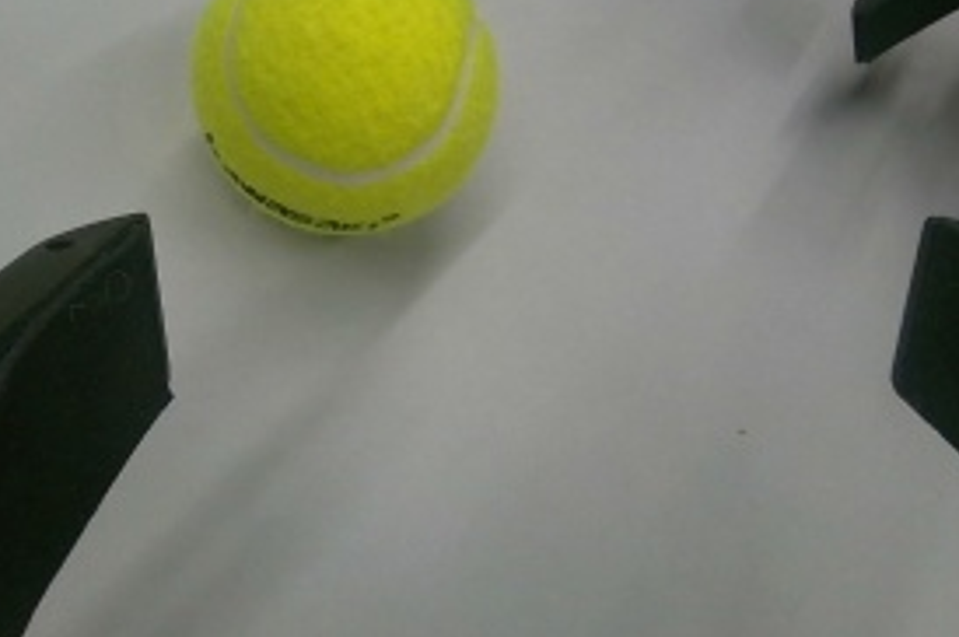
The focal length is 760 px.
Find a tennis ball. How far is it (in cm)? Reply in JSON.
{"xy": [344, 78], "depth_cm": 13.9}
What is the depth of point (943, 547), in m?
0.20
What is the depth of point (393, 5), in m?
0.14
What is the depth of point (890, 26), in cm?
24.3
